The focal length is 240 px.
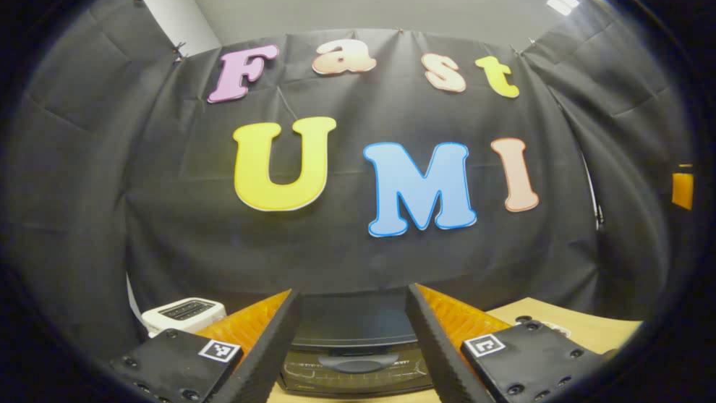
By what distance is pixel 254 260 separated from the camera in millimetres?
639

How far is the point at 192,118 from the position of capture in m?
0.72

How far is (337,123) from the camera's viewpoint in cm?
74.2

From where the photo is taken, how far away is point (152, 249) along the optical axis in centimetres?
58.1

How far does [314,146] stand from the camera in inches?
27.79

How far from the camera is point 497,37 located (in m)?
1.42

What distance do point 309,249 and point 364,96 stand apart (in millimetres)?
636

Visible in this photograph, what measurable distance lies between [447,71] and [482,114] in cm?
28.8

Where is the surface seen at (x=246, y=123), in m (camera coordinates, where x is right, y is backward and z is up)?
(-0.407, -0.728, 0.319)

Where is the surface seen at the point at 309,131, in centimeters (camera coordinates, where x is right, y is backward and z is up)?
(-16.0, -71.6, 26.1)

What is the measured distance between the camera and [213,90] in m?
0.78

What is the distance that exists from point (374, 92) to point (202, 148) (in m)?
0.69

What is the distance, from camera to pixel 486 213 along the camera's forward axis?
0.70 metres

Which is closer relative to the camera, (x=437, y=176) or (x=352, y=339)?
(x=352, y=339)

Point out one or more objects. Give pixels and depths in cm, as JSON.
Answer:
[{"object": "black electric oven", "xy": [354, 356], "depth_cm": 28.4}, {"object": "white toaster", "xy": [183, 315], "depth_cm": 35.8}]

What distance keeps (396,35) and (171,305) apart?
1.56 meters

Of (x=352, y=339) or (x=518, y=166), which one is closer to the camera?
(x=352, y=339)

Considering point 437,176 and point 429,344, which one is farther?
point 437,176
